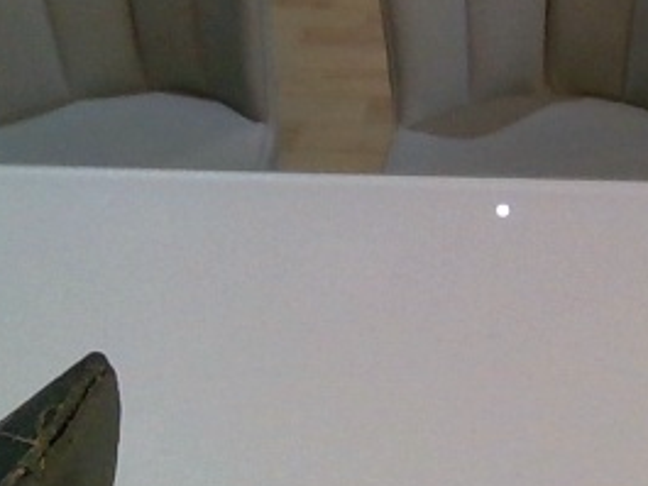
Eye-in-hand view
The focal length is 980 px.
The spot at [546, 379] has a depth from the camera of 23 in.
In this photo, of the spot at [101, 367] and the spot at [646, 462], the more distant one is the spot at [646, 462].
The photo places the spot at [500, 338] at a depth of 25 in.
The camera is separated from the spot at [451, 13] by 49 in.
Ranking the spot at [629, 10] and the spot at [517, 455] by depth, the farther comes out as the spot at [629, 10].
The segment joining the spot at [629, 10] and the spot at [546, 379] has a length of 31 in.
